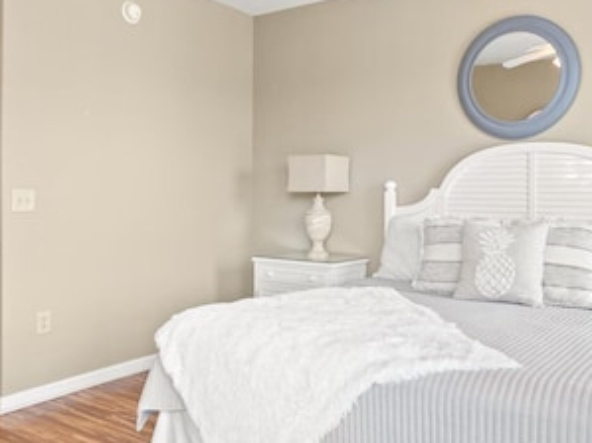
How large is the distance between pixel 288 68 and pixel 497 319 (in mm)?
2923

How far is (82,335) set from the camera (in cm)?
396

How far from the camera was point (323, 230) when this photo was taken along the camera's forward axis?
448 cm

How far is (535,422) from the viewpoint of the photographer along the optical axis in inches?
70.8

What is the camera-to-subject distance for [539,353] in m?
2.14

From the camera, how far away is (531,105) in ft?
12.1

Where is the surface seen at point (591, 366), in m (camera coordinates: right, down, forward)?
(0.94, 0.46, 1.96)

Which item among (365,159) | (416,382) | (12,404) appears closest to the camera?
(416,382)

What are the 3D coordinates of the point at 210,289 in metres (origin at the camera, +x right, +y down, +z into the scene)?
(-0.63, 0.51, 4.83)

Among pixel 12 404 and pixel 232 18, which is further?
pixel 232 18

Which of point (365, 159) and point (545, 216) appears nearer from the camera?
point (545, 216)

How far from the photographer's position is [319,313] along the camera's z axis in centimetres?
271

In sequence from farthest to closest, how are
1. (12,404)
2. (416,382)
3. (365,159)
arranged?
1. (365,159)
2. (12,404)
3. (416,382)

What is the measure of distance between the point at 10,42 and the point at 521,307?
302 centimetres

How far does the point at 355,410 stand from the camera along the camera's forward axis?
213 cm

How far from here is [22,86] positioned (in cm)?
355

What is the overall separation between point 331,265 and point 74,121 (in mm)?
1826

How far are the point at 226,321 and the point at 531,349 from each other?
1174 millimetres

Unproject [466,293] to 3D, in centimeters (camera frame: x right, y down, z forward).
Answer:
(85, 36, 311)

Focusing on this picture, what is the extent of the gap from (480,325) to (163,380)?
1.33 meters

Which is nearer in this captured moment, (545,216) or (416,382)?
(416,382)

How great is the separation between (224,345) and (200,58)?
2.78 m

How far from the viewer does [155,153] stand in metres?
4.36
